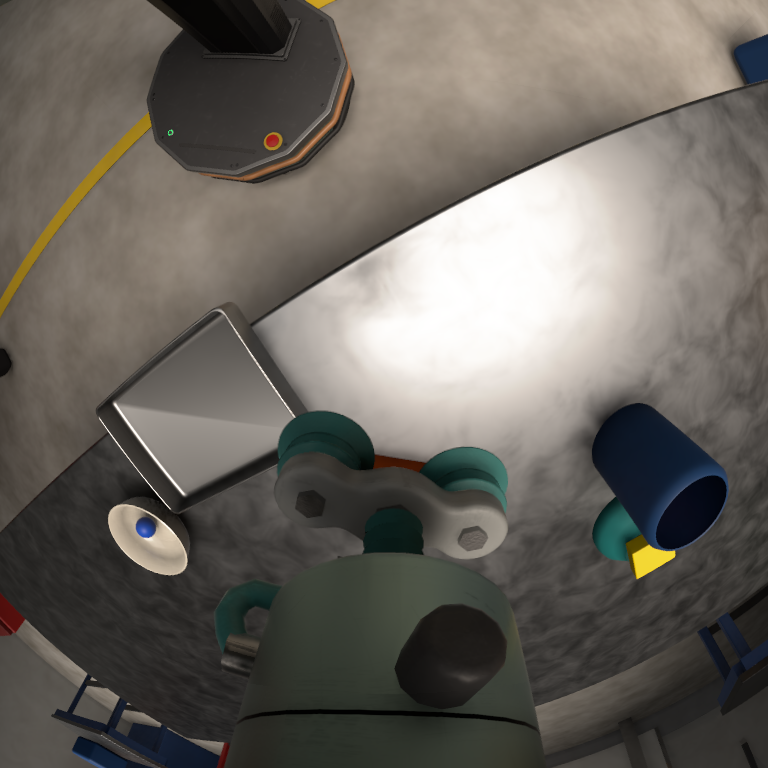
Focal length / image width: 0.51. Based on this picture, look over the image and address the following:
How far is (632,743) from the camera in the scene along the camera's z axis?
2.336 m

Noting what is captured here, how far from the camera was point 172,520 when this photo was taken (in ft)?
1.380

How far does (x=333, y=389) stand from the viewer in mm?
383

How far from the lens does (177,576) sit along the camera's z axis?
1.671 ft

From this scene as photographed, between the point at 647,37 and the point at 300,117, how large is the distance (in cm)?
128.6

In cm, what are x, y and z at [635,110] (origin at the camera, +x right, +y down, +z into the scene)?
(84.7, -92.1, 91.2)

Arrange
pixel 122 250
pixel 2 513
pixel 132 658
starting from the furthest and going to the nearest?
pixel 2 513, pixel 122 250, pixel 132 658

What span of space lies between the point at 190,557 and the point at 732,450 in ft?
2.600

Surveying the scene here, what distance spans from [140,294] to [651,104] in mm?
1934

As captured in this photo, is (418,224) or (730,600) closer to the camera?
(418,224)

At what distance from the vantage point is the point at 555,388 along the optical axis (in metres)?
0.375

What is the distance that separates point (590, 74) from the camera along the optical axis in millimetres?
883

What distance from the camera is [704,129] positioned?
0.260 m

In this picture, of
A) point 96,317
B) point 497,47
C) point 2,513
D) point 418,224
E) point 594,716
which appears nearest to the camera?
point 418,224

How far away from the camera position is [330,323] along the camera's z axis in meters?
0.360

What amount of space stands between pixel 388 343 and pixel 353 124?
98.2 centimetres

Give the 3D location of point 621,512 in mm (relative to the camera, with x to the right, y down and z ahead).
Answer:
(290, 157, 404)

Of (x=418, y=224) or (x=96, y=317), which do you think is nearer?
(x=418, y=224)

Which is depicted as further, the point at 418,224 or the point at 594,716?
the point at 594,716

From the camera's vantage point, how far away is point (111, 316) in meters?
1.243

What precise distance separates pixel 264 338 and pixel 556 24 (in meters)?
1.400

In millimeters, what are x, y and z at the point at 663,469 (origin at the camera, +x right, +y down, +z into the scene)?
(245, 75, 280)

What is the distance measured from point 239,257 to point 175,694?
52.11 inches
